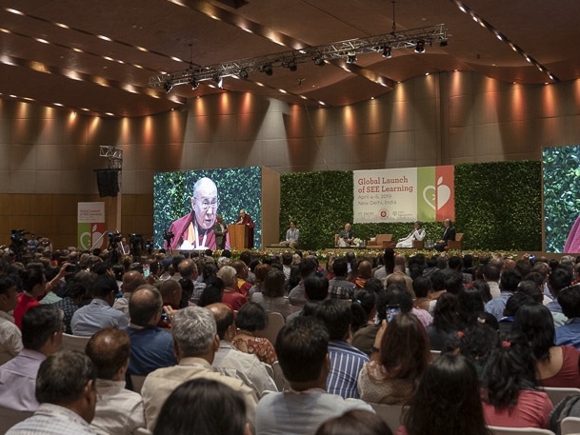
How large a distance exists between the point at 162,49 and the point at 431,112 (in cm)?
783

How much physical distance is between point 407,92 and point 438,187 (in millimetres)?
3625

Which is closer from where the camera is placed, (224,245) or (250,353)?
(250,353)

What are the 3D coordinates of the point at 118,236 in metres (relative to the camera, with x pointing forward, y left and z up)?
(16.43, 3.83, -0.43)

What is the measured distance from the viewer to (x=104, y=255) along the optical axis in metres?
13.5

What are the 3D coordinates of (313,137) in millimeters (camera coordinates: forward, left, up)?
(22523, -700, 2417)

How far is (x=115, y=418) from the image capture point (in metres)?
3.02

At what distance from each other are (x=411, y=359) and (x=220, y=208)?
18517mm

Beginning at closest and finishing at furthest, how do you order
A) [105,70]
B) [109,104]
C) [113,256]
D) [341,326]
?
[341,326], [113,256], [105,70], [109,104]

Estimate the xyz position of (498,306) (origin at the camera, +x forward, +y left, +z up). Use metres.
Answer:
(6.03, -1.63, -0.70)

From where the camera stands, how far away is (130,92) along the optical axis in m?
21.4

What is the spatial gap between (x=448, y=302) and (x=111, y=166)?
19.4 meters

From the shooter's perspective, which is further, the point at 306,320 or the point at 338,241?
the point at 338,241

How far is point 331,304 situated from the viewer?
156 inches

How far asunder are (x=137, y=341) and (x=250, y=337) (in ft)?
2.27

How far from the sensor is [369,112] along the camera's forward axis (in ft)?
71.4

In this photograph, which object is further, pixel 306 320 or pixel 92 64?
pixel 92 64

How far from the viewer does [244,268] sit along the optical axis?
8790mm

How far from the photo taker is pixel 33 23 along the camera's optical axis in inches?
586

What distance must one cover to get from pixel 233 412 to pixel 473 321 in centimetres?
296

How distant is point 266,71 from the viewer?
1690 cm

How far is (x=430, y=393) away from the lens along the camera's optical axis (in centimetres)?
229

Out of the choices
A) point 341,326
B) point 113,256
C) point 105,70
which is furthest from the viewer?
point 105,70
